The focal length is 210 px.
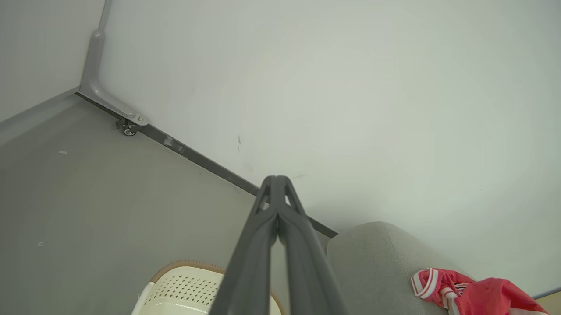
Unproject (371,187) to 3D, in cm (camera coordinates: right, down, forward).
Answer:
(35.9, 7.2, 85.4)

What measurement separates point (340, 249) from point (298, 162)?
0.34m

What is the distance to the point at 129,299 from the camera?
0.43m

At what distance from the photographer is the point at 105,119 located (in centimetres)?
67.3

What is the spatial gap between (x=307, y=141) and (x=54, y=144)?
2.366ft

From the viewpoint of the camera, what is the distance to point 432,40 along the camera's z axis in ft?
1.79

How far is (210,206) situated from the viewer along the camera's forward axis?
730 millimetres

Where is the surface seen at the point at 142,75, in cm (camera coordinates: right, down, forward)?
(-42.0, -28.5, 62.8)

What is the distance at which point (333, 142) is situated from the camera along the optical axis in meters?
0.75

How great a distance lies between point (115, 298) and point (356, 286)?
0.59m

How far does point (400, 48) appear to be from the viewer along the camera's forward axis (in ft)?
1.85

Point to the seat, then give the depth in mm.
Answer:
[372,263], 615 mm

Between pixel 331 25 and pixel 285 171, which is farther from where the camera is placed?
pixel 285 171

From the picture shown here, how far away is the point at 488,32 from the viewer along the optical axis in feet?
1.72

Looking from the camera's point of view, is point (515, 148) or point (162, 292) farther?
point (515, 148)

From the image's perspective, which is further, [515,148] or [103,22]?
[515,148]

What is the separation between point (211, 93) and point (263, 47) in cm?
21.1

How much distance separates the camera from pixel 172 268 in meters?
0.38

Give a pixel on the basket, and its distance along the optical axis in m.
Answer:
(184, 289), 0.463 m
